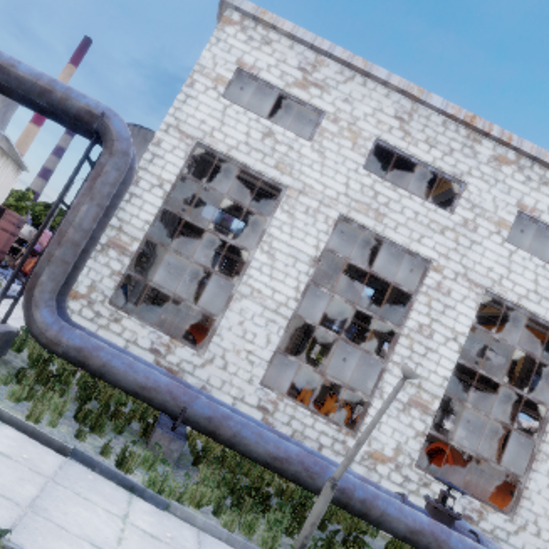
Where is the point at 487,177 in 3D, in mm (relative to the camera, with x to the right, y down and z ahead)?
(6027, -2906, 16077)

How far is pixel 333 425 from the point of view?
14.7 m

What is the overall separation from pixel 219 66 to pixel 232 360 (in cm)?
827

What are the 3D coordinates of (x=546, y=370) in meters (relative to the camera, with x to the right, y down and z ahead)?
(16.27, 5.51, 35.93)

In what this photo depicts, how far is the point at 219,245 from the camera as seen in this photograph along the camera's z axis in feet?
105

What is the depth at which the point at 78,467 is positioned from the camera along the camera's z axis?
7.23 meters

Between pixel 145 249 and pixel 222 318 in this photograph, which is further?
pixel 145 249

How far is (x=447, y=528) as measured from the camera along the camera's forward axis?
10.7 m

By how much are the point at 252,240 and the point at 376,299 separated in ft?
27.8

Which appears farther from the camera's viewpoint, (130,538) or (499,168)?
(499,168)

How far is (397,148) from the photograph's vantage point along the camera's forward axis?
51.6 feet

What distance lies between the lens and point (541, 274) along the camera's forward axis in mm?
16102

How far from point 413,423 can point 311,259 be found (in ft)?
16.4

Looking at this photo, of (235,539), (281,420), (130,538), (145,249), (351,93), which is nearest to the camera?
(130,538)

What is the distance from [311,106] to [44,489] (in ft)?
40.8

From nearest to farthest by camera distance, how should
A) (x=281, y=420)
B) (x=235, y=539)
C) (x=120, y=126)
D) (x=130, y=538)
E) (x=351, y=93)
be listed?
(x=130, y=538), (x=235, y=539), (x=120, y=126), (x=281, y=420), (x=351, y=93)

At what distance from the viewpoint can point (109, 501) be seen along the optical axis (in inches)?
267

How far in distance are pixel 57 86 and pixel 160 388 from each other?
608 centimetres

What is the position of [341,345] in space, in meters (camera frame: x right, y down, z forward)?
(6.59, 6.91, 58.06)

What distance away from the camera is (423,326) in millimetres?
15384

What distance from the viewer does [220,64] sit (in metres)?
14.9

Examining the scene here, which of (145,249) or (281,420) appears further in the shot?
(145,249)

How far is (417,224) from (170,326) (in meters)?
15.7
